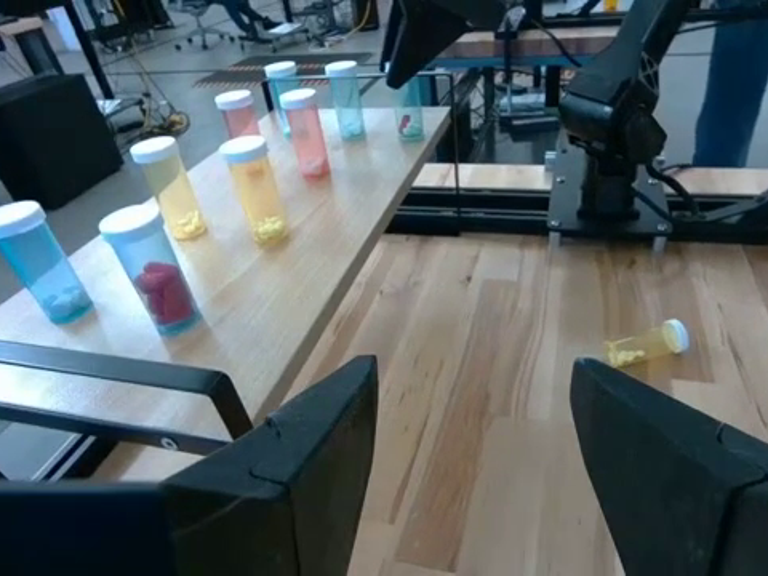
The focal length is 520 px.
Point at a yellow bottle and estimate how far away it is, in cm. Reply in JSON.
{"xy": [244, 151], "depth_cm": 29.0}
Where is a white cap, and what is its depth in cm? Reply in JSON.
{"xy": [8, 221], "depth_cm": 24.2}
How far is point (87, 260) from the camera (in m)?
0.33
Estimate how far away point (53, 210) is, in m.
2.63
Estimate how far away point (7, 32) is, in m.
2.76
